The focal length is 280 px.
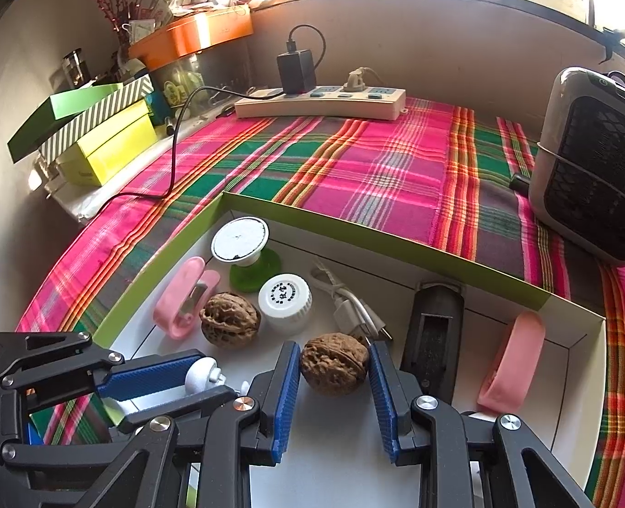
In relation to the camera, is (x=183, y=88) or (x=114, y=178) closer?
(x=114, y=178)

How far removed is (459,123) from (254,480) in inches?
16.02

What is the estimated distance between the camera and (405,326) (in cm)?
13.4

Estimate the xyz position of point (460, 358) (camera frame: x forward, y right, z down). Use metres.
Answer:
(0.117, 0.072, 0.050)

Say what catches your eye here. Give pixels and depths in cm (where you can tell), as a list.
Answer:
- shallow box (378, 239): 13.7 cm
- white cable (352, 310)
- walnut (333, 362): 10.5 cm
- grey fan heater (603, 164)
- tabletop (378, 170): 23.6 cm
- black holder (434, 333): 10.9 cm

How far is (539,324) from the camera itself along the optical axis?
9.5cm

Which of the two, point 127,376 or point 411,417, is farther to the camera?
point 127,376

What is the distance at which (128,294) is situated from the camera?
0.451 ft

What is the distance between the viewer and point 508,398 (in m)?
0.083

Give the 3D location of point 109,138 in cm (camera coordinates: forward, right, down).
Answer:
(35.4, -34.2, -20.2)

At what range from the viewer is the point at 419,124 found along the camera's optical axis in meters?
0.305

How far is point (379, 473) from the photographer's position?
0.295 ft

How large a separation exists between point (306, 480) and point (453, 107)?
1.526ft

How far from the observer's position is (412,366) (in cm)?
10.3

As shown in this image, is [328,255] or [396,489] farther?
[328,255]

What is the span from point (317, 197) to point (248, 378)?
0.473 ft

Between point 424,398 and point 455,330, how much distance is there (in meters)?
0.046

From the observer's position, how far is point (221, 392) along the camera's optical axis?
0.342ft
